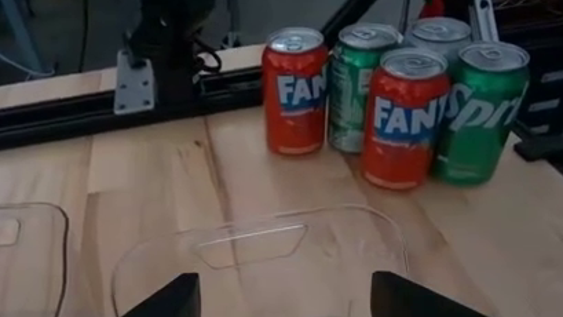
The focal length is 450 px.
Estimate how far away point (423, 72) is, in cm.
35.9
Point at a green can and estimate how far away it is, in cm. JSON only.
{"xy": [489, 79], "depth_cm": 35.8}
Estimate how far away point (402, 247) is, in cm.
39.0
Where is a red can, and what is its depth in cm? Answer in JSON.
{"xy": [409, 87], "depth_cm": 36.0}
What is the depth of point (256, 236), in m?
0.413
